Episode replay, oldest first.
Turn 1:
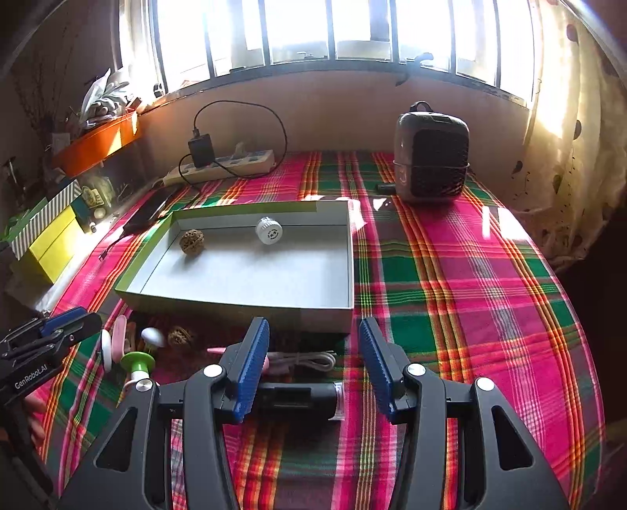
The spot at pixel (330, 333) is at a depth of 18.8 cm.
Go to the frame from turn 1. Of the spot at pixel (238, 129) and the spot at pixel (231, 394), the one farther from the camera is the spot at pixel (238, 129).
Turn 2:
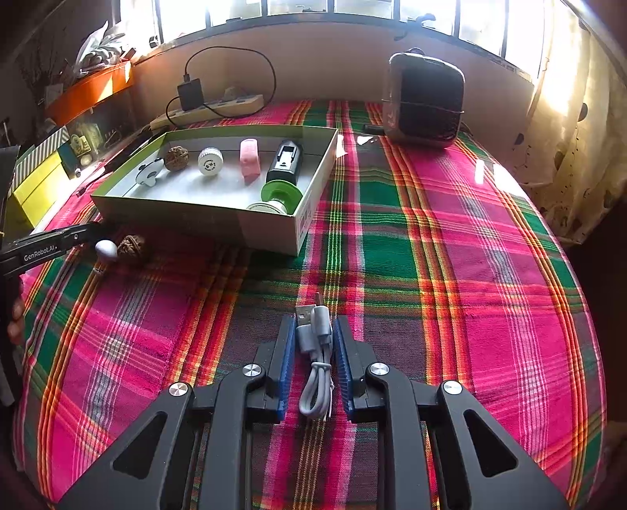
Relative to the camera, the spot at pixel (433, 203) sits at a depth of 20.2 cm.
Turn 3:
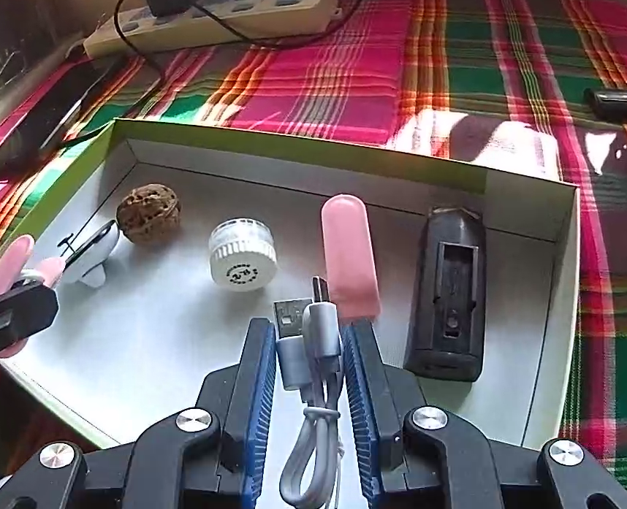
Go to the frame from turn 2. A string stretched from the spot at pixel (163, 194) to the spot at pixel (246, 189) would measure 9.8 cm.
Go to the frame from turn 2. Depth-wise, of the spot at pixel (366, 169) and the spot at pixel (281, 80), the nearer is the spot at pixel (366, 169).
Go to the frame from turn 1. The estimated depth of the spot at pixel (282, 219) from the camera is 29.0 cm.
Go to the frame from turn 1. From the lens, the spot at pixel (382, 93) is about 40.9 cm away.
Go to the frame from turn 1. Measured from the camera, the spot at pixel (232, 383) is 7.2 cm away.
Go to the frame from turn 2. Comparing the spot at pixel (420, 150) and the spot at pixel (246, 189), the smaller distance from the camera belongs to the spot at pixel (246, 189).
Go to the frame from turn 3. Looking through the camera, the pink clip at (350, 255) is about 16.3 cm away.
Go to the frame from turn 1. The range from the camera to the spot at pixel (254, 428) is 13.7 cm.
